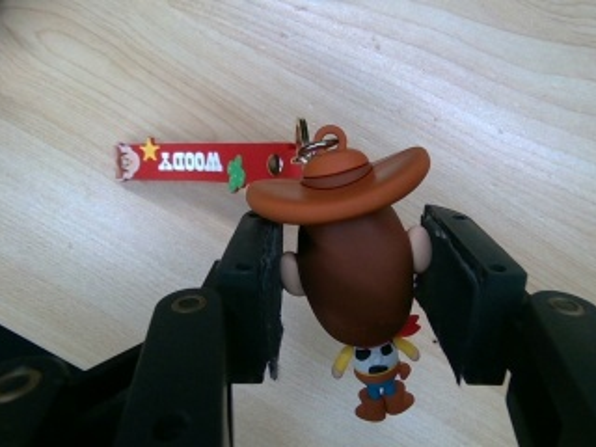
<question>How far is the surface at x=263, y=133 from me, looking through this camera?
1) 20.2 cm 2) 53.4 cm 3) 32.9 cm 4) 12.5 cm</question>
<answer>1)</answer>
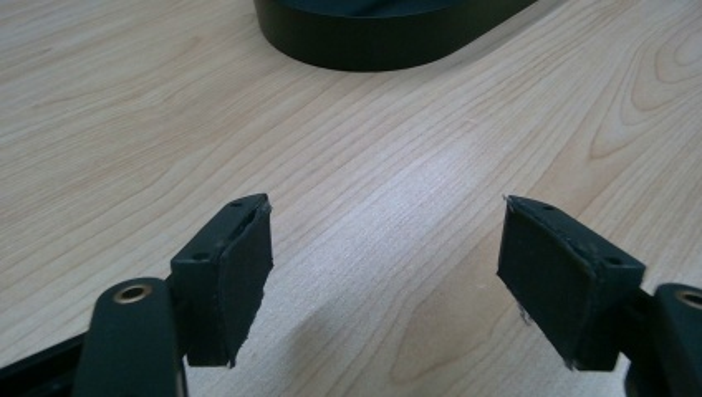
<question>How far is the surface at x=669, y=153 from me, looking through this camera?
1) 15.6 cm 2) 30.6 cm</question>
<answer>1)</answer>
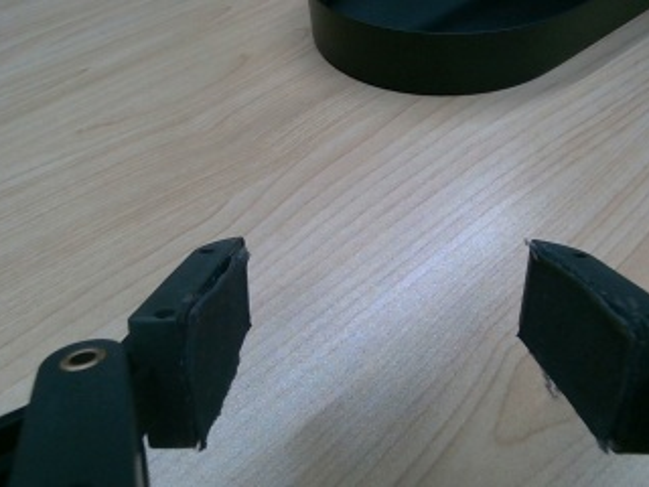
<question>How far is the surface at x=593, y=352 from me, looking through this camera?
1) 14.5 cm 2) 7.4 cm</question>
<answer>2)</answer>
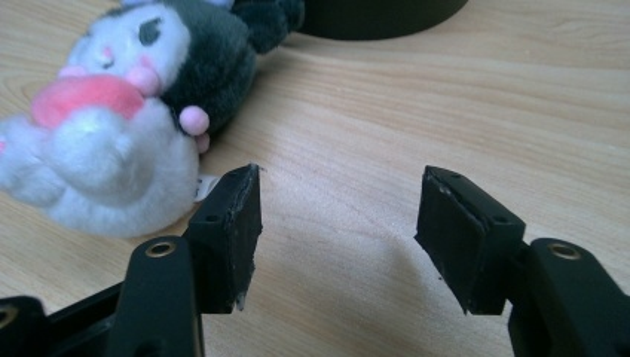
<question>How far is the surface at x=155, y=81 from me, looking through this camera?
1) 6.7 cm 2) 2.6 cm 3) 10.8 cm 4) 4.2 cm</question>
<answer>3)</answer>
